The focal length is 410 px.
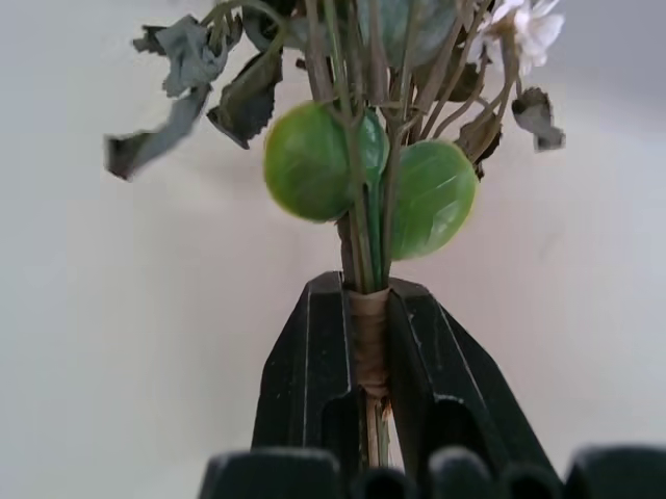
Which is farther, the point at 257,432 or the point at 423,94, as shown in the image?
the point at 423,94

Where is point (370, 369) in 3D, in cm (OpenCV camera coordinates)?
(0.9, 2.5, 8.3)

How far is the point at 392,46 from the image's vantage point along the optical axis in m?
0.081

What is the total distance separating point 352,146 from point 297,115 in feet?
0.043

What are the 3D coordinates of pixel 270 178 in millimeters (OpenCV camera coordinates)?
(-12, -15, 85)

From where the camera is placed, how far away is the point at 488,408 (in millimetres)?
61

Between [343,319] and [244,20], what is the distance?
72 mm

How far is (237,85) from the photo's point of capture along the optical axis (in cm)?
9.9

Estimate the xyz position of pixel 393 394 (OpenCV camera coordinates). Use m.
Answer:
(0.012, 0.027, 0.077)

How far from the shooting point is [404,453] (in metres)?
0.071

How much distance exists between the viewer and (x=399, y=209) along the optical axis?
0.086 m

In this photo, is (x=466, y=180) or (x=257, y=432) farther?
(x=466, y=180)

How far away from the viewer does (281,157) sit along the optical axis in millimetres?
82

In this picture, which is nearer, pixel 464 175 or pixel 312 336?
pixel 312 336

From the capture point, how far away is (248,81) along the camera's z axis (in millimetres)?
98

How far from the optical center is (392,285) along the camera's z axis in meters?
0.088

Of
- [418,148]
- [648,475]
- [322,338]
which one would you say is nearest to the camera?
[648,475]

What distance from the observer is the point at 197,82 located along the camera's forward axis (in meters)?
0.097

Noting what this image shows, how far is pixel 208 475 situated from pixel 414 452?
34 millimetres

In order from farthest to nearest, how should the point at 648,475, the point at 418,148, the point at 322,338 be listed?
1. the point at 418,148
2. the point at 322,338
3. the point at 648,475

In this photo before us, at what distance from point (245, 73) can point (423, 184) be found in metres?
0.052
